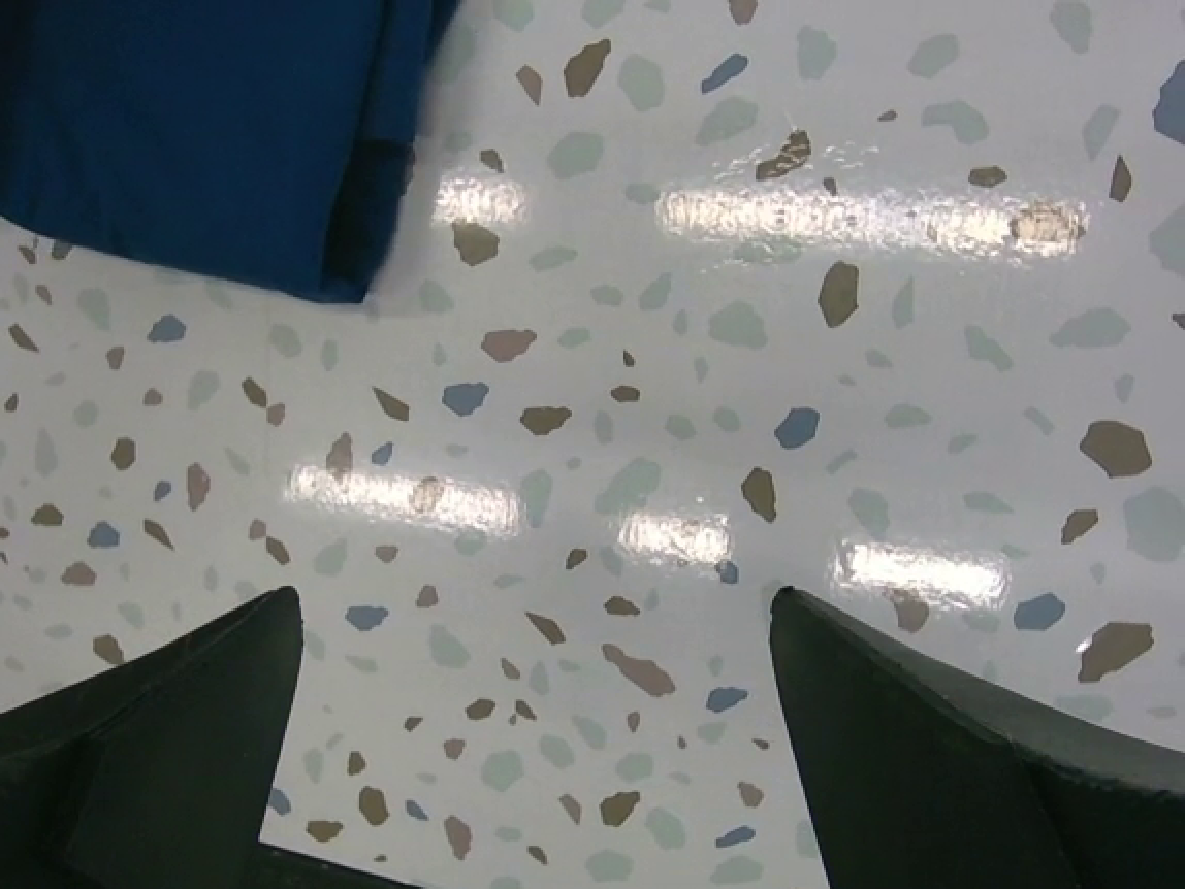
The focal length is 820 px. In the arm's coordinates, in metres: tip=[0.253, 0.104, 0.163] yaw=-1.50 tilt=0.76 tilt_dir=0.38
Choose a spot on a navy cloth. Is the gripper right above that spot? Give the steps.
Navy cloth: pixel (223, 139)
Going straight down, the gripper lands at: (657, 490)
Gap right in the picture ~ -0.158 m
Gap up in the picture ~ 0.129 m
Picture right, in the arm's axes = (cos(yaw), sin(yaw)) = (cos(-1.50), sin(-1.50)) = (0.071, -0.997)
Picture up, in the arm's axes = (-sin(yaw), cos(yaw)) = (0.997, 0.071)
Move = gap right * picture right + gap up * picture up = -0.158 * (0.071, -0.997) + 0.129 * (0.997, 0.071) = (0.117, 0.167) m
New position = tip + move = (0.253, 0.104) + (0.117, 0.167) = (0.370, 0.271) m
Distance to move = sqrt(0.117**2 + 0.167**2) = 0.204 m
Lined up (within 0.02 m)? 0.204 >= 0.02, so no
